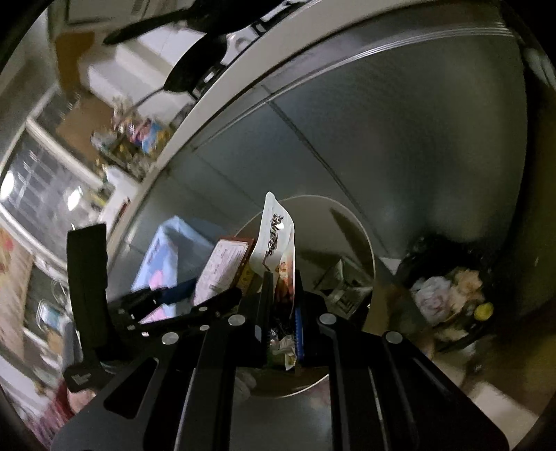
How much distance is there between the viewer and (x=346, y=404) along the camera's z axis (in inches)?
1.54

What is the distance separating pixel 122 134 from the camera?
948 mm

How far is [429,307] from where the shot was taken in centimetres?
38.1

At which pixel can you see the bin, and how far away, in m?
(342, 284), 0.177 m

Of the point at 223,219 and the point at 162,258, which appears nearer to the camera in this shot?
the point at 162,258

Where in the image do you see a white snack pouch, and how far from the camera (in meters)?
[276,239], 0.149 meters

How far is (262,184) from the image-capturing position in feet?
1.879

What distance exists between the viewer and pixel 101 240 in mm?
89

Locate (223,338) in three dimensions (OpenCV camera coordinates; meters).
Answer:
(-0.020, 0.040, 0.067)

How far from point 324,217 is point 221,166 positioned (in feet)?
1.472

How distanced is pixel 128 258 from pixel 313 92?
93.2 centimetres

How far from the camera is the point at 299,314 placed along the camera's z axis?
3.44 inches

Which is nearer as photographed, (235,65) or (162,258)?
(235,65)

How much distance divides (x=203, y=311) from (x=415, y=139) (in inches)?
12.30

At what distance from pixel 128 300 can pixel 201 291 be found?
80mm

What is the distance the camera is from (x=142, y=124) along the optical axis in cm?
85.7

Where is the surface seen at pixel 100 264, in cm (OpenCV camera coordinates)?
(-10.0, 2.1, 8.6)

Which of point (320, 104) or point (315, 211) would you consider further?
point (320, 104)

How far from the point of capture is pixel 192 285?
0.702ft
